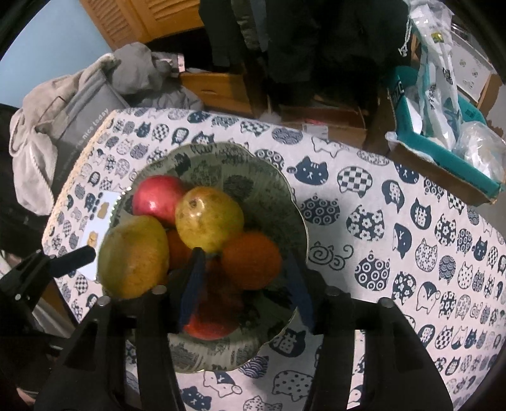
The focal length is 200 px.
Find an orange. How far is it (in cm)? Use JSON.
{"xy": [252, 261], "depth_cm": 15.5}
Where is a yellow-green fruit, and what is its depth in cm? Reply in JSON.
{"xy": [134, 250], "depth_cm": 13.4}
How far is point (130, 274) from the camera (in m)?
0.125
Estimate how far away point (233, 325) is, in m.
0.140
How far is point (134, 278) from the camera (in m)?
0.127
